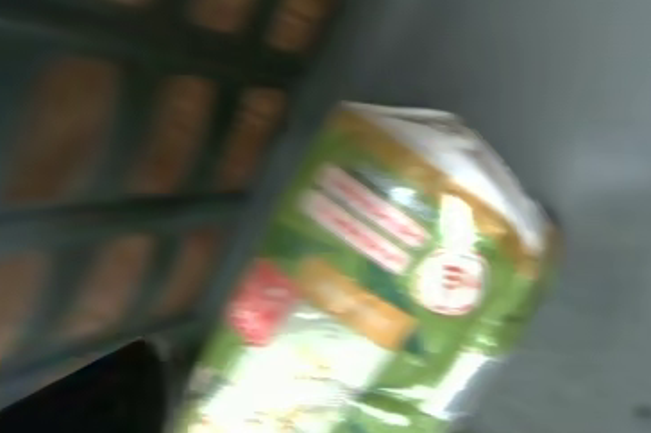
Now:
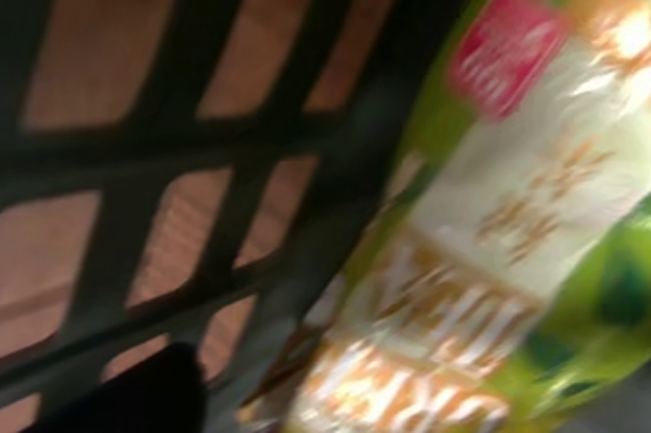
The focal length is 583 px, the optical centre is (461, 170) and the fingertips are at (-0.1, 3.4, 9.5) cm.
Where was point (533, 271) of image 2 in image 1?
out of view
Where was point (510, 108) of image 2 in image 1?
[265, 338]
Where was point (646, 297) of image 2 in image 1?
out of view
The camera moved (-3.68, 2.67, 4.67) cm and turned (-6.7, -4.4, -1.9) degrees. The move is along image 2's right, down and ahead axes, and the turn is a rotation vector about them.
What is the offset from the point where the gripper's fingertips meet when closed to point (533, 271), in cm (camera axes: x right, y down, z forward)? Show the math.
In image 1: out of view, so can't triangulate
Depth by eye ≈ 8.2 cm
Right of the camera = (x − centre x) × depth ÷ focal length = (533 − 461) × 8.2 ÷ 583 = 1.0 cm
Down from the camera = (y − centre y) × depth ÷ focal length = (271 − 170) × 8.2 ÷ 583 = 1.4 cm
Offset = (right, down, depth) − fingertips = (1.0, 1.4, 8.2) − (-0.1, 3.4, 9.5) = (1.1, -2.0, -1.3) cm
Would the fingertips close on that exact spot? no
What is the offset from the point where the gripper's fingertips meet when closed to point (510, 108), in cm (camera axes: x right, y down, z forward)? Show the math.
In image 1: (265, 338)
Lens distortion: small
With the camera's turn undone = (265, 338) rotated by (6.7, 4.4, 1.9) degrees = (314, 258)
Parallax in x = 314 − 510 = -196 px
Pixels from centre = 314 − 461 = -147 px
Depth = (focal length × move right − pixels from centre × move ahead) ÷ parallax = (583 × (-3.68) − (-147) × 4.67) ÷ (-196) = (-2145.44 − (-686.49)) ÷ (-196) = -1458.95 ÷ (-196) = 7.4 cm
Right of the camera = (x − centre x) × depth ÷ focal length = (510 − 461) × 7.4 ÷ 583 = 0.6 cm
Down from the camera = (y − centre y) × depth ÷ focal length = (108 − 170) × 7.4 ÷ 583 = -0.8 cm
Offset = (right, down, depth) − fingertips = (0.6, -0.8, 7.4) − (-0.1, 3.4, 9.5) = (0.7, -4.2, -2.1) cm
Would the fingertips close on that exact spot? no
